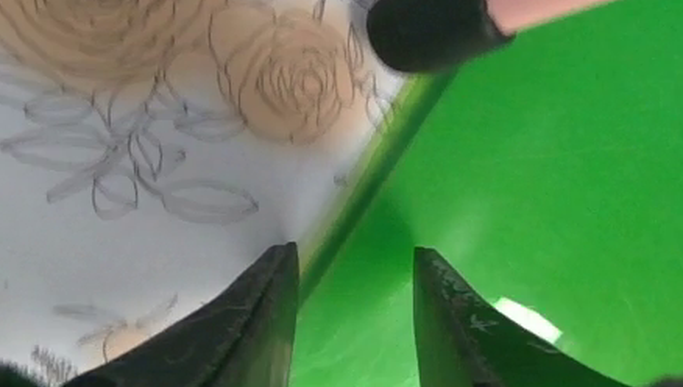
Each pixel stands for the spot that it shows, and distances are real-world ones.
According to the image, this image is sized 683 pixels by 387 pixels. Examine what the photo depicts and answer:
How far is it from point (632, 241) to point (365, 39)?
3.70 inches

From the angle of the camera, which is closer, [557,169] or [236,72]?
[236,72]

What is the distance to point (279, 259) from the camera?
133mm

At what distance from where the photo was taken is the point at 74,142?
0.124 m

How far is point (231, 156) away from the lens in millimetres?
138

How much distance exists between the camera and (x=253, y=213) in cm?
14.5

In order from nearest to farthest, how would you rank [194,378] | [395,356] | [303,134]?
[194,378] → [303,134] → [395,356]

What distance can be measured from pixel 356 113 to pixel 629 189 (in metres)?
0.078

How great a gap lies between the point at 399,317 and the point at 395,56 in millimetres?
67

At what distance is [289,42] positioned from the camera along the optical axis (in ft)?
0.438

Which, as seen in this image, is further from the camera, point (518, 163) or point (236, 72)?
point (518, 163)

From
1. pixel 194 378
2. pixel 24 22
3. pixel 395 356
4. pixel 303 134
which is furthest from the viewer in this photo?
pixel 395 356

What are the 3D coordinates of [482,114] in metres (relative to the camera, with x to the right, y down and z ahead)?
(0.032, -0.018, 0.152)

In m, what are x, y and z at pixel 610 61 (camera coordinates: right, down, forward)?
(0.064, -0.031, 0.156)

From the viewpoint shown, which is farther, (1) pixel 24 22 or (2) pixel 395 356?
(2) pixel 395 356

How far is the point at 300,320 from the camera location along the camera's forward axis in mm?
159

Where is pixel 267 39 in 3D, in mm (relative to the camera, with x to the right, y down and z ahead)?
(-14, -30, 131)

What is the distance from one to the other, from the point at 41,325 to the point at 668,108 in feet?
0.501

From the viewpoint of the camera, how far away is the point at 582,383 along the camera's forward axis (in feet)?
0.247

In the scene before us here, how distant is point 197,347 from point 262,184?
0.058 m

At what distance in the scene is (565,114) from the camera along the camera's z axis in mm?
157

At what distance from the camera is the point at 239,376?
84 millimetres
